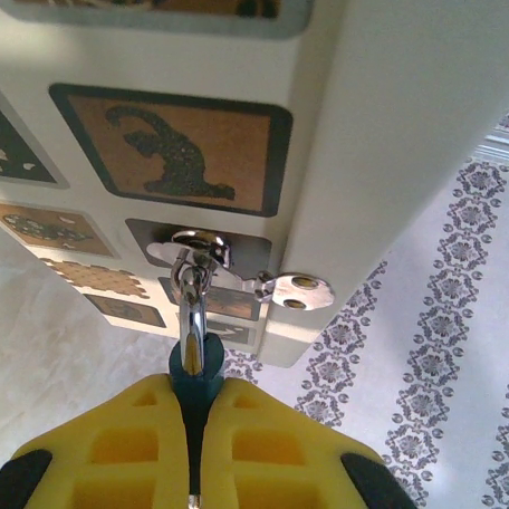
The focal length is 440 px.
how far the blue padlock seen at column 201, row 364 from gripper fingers 1.8 cm
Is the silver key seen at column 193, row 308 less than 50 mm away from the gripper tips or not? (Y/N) Y
